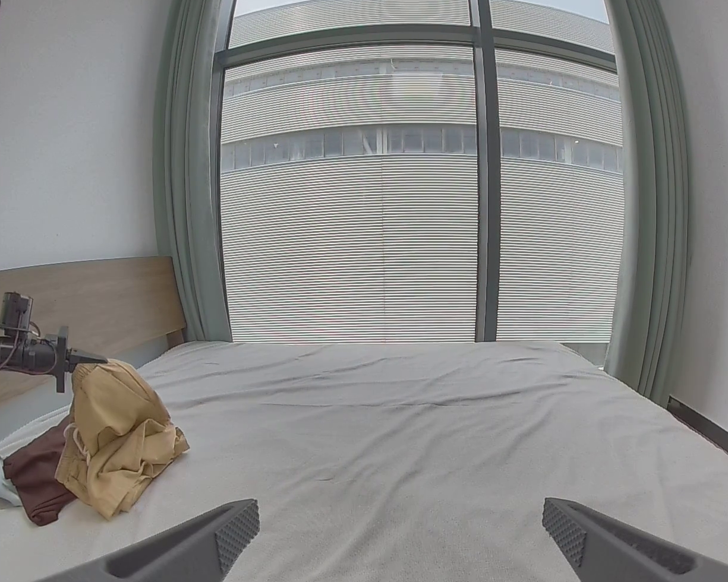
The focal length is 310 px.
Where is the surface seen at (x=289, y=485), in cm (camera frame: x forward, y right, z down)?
(48.4, -14.4, 34.5)

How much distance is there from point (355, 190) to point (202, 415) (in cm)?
124.0

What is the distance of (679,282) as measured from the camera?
1.108m

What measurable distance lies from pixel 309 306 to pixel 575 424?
4.383ft

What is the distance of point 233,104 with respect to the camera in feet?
5.343

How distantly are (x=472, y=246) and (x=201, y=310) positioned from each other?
145.9 centimetres

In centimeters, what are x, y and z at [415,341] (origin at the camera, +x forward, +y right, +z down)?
(159.8, 27.2, 26.5)

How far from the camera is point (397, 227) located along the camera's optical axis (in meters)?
1.571

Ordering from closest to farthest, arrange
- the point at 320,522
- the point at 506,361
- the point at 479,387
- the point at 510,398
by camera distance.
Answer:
the point at 320,522, the point at 510,398, the point at 479,387, the point at 506,361

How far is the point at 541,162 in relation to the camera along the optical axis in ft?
4.461

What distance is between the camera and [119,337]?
1.151 m

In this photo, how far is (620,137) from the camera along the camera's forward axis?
4.155 feet

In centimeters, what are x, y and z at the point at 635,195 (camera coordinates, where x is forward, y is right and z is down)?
(116.3, 129.5, -53.5)

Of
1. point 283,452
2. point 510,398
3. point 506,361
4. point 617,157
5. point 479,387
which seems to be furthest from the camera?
point 617,157

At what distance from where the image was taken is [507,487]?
1.381 feet

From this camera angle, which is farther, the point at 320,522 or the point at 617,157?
the point at 617,157

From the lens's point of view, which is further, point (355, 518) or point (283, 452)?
point (283, 452)

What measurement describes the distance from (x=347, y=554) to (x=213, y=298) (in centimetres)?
148.8

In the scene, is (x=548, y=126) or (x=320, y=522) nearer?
(x=320, y=522)

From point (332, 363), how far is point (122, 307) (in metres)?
0.982

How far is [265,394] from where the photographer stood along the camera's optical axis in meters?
0.898

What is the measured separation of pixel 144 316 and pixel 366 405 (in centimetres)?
119.8

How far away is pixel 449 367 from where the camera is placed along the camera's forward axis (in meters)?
1.069
